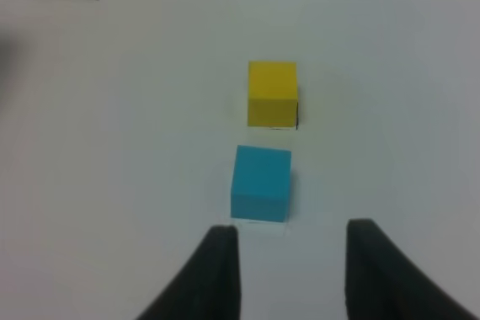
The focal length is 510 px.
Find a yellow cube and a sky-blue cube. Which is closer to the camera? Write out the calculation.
Yellow cube: pixel (271, 94), depth ≈ 41.3 cm
Sky-blue cube: pixel (262, 183), depth ≈ 36.5 cm
Comparison: 36.5 < 41.3
Closer to the camera: sky-blue cube
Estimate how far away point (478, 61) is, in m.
0.51
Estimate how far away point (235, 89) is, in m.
0.46
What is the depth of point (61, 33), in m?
0.49
